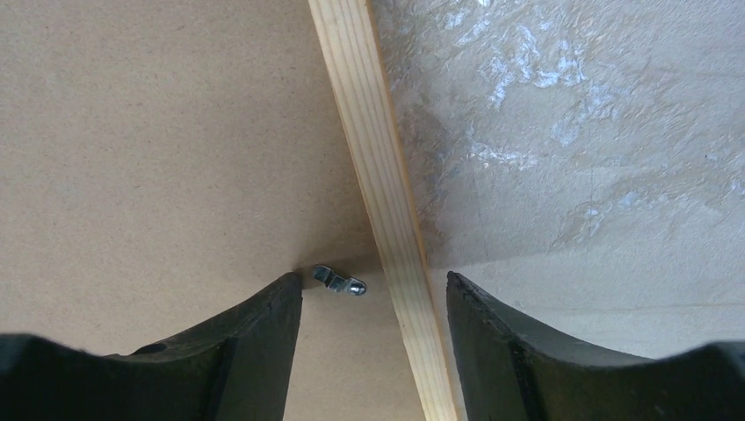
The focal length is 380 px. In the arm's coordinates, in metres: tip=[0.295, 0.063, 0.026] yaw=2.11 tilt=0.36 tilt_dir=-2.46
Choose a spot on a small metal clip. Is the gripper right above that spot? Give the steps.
Small metal clip: at (340, 284)
Where the gripper would land: (376, 265)
Offset right in the image ≈ -0.014 m
Offset up in the image ≈ -0.007 m
Image right, in the arm's axes = (cos(yaw), sin(yaw)) = (cos(2.11), sin(2.11)) = (-0.513, 0.858)
Image up, in the arm's axes = (-sin(yaw), cos(yaw)) = (-0.858, -0.513)
Move = offset right * image right + offset up * image up = -0.014 * (-0.513, 0.858) + (-0.007) * (-0.858, -0.513) = (0.013, -0.008) m
New position = tip + move = (0.295, 0.063) + (0.013, -0.008) = (0.308, 0.055) m
Distance to move = sqrt(0.013^2 + (-0.008)^2) = 0.015 m
Lined up (within 0.02 m)? 0.015 < 0.02, so yes
